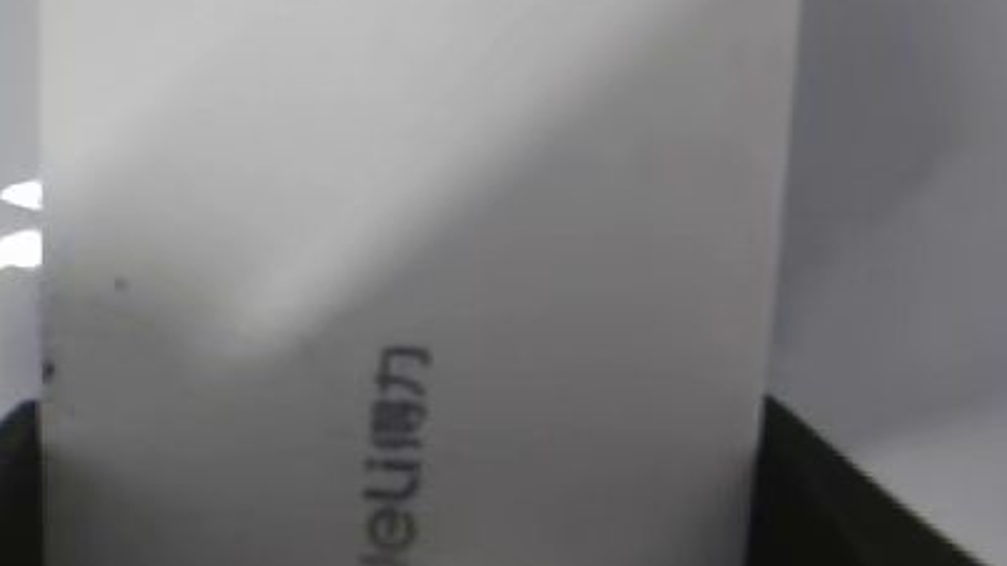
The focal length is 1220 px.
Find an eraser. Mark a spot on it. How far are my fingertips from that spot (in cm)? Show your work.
Where the fingertips would meet: at (387, 475), depth ≈ 12.1 cm
Eraser: at (407, 165), depth ≈ 9.8 cm
Ahead = object depth − fingertip depth = 9.8 − 12.1 = -2.3 cm
Right of the fingertips ≈ 0.2 cm
Down from the fingertips ≈ -3.0 cm
Distance = √(ahead² + right² + down²) = √((-2.3)² + 0.2² + (-3.0)²) = 3.8 cm
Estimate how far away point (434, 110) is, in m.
0.098
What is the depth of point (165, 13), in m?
0.096
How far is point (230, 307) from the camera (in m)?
0.099
